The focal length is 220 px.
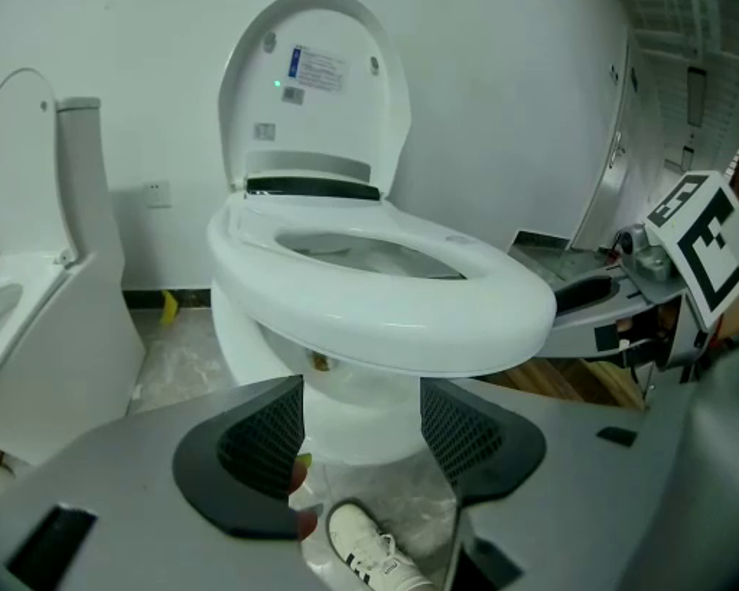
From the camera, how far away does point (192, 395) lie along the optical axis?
48.9 cm

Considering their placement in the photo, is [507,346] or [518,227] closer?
[507,346]

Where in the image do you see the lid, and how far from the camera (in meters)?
(315, 85), 0.359 meters

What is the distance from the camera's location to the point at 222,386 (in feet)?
1.771

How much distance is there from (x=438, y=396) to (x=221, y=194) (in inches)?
28.44

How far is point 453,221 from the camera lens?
34.97 inches

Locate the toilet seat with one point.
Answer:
(393, 307)

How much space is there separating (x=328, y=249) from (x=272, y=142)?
0.908 feet

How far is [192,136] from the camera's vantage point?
1.282 ft

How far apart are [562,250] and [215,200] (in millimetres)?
2201

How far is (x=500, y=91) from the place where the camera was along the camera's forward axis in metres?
0.560

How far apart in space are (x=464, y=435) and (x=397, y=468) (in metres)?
0.537

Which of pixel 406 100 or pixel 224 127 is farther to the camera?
pixel 406 100

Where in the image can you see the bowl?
(361, 402)

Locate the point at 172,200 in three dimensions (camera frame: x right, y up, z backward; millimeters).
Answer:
(-593, 269, -471)

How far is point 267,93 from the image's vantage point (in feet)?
1.064

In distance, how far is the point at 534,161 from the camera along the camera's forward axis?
818 mm

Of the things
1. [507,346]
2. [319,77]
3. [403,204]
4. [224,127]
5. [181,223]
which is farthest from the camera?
[403,204]

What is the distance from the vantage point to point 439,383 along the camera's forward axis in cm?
8.4

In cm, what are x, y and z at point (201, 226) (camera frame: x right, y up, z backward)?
(-53.1, 20.6, -55.5)
